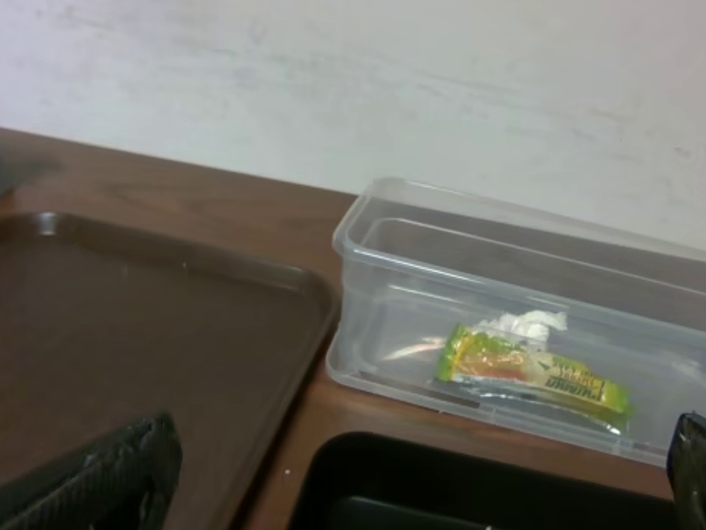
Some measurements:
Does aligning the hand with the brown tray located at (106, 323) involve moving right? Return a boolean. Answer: false
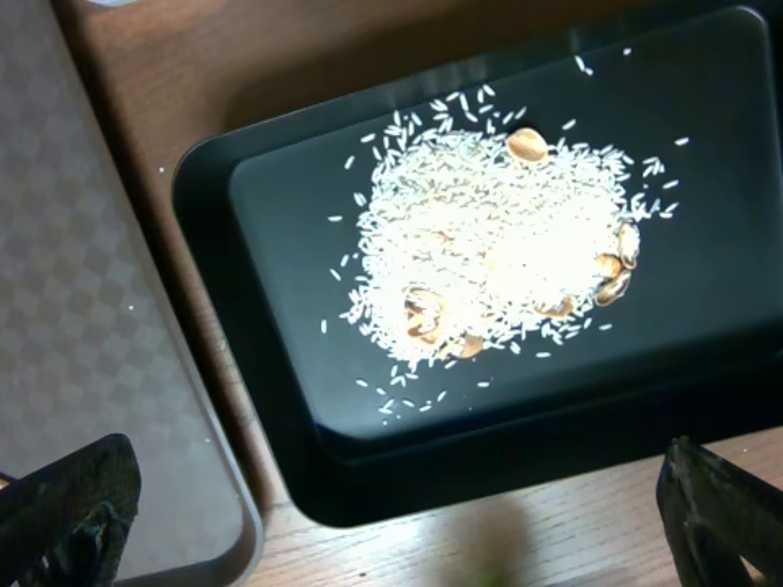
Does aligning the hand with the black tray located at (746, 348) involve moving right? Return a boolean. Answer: true
